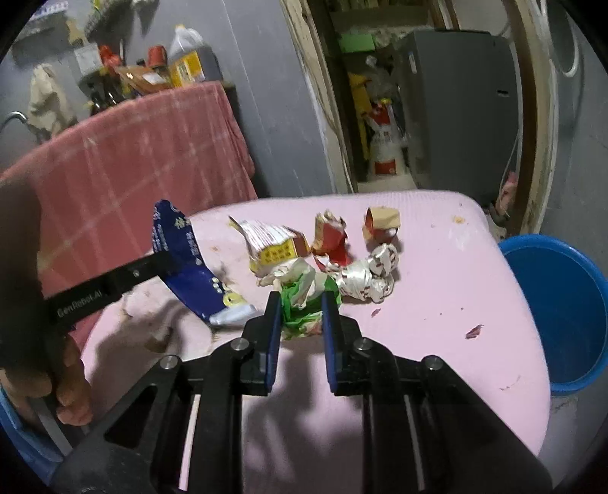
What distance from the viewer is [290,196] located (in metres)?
0.733

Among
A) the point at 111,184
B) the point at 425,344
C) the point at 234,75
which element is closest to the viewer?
the point at 425,344

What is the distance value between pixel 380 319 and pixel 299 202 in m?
0.213

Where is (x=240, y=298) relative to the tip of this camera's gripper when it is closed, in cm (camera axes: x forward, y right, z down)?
(4.6, -4.7, 0.8)

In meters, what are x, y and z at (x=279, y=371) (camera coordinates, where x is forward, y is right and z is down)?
(0.125, -0.012, 0.079)

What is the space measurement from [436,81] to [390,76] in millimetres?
630

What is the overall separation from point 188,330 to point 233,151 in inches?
19.00

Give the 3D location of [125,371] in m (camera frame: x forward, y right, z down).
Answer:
(0.137, -0.152, 0.115)

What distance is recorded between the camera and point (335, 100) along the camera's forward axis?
0.557m

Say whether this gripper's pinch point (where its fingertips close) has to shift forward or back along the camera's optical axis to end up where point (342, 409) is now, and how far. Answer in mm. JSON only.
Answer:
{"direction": "back", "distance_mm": 32}

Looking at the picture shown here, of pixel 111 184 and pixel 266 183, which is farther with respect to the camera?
pixel 266 183

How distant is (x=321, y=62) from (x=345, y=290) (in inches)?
23.43

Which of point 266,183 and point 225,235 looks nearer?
point 225,235

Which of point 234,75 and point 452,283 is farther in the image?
point 234,75

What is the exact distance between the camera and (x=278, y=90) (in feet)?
1.735

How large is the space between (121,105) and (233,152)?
317 millimetres

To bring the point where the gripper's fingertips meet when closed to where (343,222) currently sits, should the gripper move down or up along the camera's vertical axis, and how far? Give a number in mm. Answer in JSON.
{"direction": "up", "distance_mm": 51}

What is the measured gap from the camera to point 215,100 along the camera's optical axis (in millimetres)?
461

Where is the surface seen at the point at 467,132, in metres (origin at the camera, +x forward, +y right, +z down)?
(0.707, 0.699, -0.453)

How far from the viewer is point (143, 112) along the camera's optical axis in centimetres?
29.1

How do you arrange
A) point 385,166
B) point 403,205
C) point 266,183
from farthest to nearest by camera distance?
point 385,166
point 266,183
point 403,205

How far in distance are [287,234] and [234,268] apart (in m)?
0.067

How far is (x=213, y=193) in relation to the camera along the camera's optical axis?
482 millimetres

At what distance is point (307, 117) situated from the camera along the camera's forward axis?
56.5cm

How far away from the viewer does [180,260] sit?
18.0 centimetres

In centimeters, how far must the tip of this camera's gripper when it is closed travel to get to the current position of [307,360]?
3.6

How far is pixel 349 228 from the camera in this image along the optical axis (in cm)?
23.5
